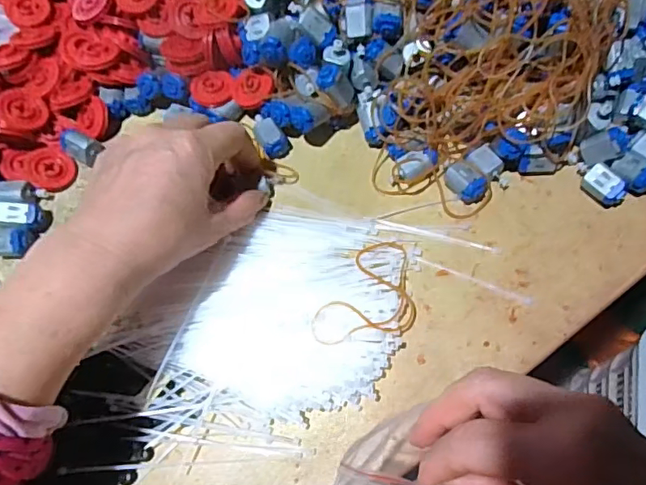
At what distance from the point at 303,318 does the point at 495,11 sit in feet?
0.752

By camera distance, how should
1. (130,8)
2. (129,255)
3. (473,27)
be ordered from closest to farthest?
(129,255)
(473,27)
(130,8)

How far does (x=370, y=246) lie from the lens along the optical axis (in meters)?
0.354

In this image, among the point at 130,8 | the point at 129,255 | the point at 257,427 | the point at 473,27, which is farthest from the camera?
the point at 130,8

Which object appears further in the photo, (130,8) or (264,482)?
(130,8)

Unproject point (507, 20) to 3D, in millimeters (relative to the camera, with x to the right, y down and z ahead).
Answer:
(118, -137, 335)

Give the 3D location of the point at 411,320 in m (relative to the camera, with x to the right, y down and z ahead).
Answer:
(0.059, 0.052, 0.329)

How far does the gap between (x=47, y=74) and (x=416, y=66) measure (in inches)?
11.18

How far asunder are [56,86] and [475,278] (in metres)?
0.344

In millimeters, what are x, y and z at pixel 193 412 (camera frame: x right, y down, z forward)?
(-78, 106, 320)

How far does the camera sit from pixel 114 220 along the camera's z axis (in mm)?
285

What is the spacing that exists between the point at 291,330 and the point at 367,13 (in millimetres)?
220

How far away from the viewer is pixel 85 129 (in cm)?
42.0

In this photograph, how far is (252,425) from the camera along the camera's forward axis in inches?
12.50

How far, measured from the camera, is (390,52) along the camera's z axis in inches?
14.79

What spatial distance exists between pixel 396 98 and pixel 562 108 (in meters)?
0.108

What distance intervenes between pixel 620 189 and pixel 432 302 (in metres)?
0.142

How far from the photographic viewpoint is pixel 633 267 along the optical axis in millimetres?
320

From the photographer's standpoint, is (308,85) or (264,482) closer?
(264,482)

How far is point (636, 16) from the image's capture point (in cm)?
35.6

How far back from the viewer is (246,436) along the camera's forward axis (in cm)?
31.6

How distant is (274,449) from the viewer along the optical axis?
12.20 inches

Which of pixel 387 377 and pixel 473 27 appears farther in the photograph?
pixel 473 27
